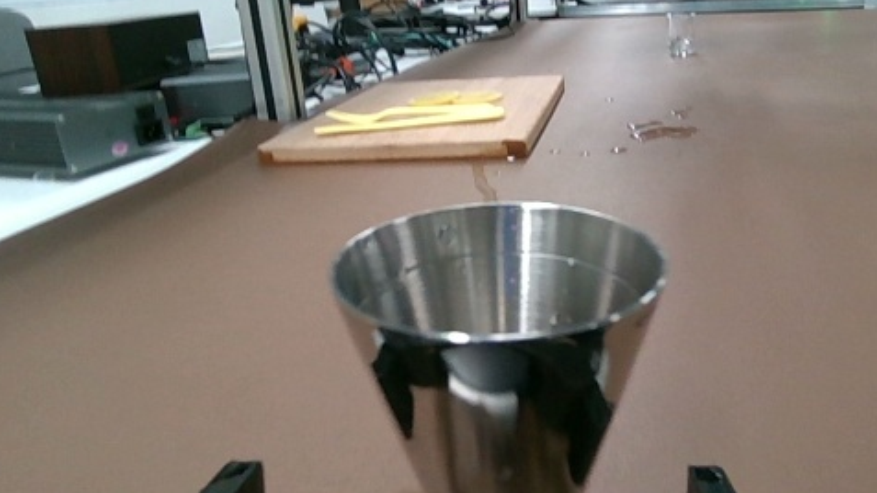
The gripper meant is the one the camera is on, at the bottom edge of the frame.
| the jigger distance from lens | 0.164 metres. |
| sideways move to the jigger | Right 0.005 metres. |
| TCP vertical move in camera frame for the jigger | Up. |
